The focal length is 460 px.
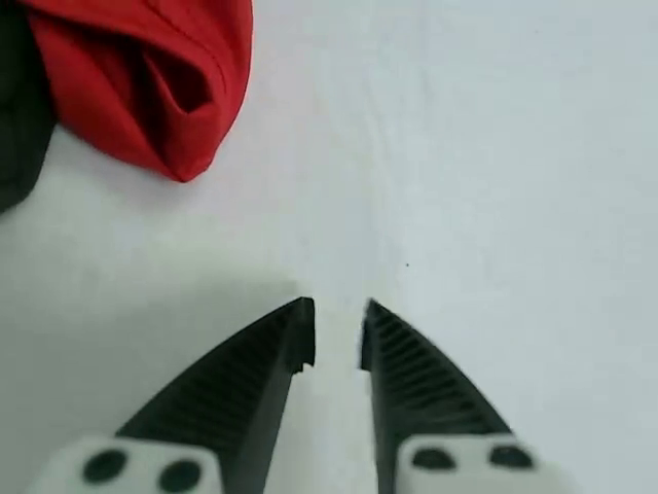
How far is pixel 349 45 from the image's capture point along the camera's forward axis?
0.17m

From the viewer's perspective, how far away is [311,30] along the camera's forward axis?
0.17 meters

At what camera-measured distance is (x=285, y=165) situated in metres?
0.16

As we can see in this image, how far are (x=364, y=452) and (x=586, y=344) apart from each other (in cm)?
9.0

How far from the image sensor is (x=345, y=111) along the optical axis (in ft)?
0.55

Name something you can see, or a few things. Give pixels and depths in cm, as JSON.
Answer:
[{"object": "red shirt", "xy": [154, 82], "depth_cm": 13.6}]

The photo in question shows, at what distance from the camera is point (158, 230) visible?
14.5cm

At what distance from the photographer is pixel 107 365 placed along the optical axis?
135mm

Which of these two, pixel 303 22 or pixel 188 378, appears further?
pixel 303 22

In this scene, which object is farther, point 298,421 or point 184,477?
point 298,421

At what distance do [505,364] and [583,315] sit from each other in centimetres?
3.8

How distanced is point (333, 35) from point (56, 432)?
0.16 meters

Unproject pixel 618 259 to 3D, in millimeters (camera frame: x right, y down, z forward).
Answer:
(108, 5, 180)

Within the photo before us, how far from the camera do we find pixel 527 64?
0.19m

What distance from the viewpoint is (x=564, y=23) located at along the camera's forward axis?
0.20 metres

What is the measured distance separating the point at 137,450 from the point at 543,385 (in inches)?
5.39

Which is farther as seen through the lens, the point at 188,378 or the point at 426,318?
the point at 426,318

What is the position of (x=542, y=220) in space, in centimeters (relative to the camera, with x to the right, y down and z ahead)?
(7.7, -1.0, 17.6)
